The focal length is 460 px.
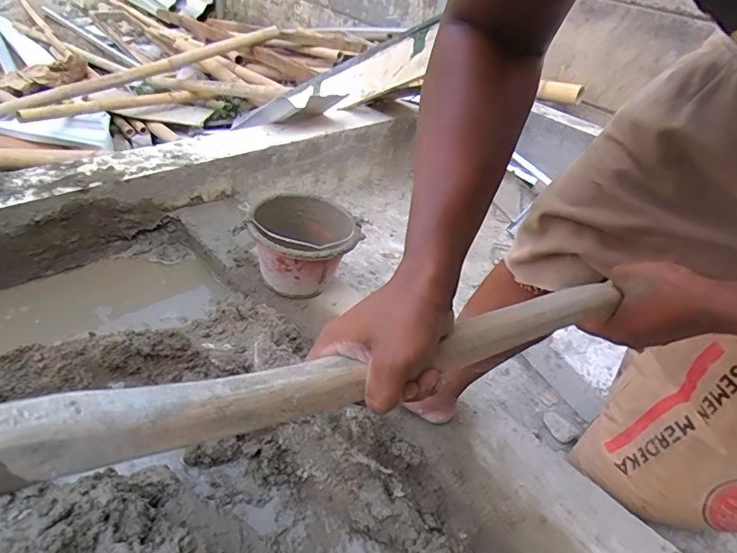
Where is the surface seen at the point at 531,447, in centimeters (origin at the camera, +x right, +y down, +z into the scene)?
(28.8, 30.7, 85.9)

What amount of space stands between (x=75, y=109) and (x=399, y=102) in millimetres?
1593

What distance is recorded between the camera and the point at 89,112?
84.16 inches

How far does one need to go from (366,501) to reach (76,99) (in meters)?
2.466

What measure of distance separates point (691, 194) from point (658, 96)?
0.101m

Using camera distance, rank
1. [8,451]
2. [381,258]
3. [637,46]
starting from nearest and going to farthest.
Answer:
[8,451] → [381,258] → [637,46]

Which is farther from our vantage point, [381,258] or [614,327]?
[381,258]

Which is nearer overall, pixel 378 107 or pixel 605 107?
pixel 378 107

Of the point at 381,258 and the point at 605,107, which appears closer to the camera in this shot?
the point at 381,258

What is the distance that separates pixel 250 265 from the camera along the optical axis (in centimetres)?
110.1

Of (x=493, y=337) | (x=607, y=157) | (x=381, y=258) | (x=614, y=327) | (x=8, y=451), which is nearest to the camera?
(x=8, y=451)

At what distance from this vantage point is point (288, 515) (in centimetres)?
75.3

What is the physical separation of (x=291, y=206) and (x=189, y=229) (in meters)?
0.326

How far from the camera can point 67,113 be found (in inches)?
80.54

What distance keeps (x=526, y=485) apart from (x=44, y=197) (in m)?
1.112

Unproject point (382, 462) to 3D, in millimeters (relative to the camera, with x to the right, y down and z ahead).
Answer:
(21, 326, 815)

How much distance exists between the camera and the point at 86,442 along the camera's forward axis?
22.8 cm

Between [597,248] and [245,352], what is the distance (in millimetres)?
585

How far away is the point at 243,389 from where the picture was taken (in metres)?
0.280

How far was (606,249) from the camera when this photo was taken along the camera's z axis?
52.5 cm

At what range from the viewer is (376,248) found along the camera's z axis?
1471 millimetres

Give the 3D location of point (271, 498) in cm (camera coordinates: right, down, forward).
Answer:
(-16.5, 37.3, 76.3)

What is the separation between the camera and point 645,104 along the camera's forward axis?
486 millimetres
